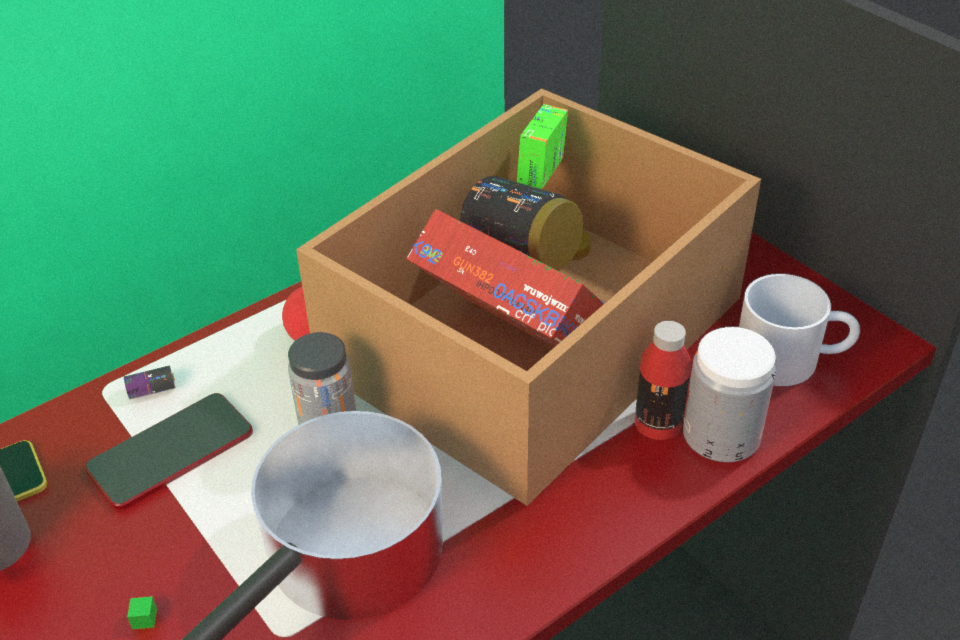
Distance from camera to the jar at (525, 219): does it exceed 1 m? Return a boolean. True
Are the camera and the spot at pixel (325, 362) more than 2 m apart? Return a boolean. False
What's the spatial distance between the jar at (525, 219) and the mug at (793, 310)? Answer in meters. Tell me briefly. Estimated: 0.319 m.
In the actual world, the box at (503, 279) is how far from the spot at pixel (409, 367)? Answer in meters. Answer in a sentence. My estimate is 0.131 m.
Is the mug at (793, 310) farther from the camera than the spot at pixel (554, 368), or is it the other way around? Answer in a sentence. I think the mug at (793, 310).
